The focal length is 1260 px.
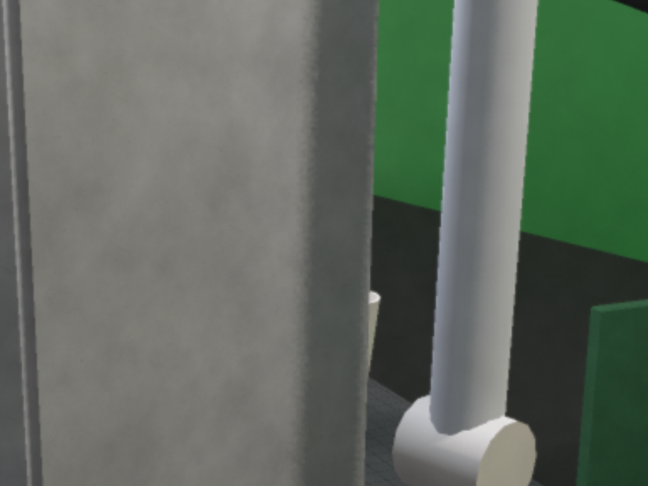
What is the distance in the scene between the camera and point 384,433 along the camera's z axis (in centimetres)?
116.8

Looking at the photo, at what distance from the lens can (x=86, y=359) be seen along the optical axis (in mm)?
733

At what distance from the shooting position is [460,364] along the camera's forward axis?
2.737 ft

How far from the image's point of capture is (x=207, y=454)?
0.816 m

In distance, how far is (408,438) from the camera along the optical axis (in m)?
0.865

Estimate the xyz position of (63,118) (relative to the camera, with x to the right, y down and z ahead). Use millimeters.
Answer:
(-144, -68, 695)

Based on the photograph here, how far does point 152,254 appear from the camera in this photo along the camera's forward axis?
2.479ft

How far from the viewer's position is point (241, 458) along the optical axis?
33.02 inches

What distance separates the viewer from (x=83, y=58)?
2.292ft

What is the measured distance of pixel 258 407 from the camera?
0.842 metres
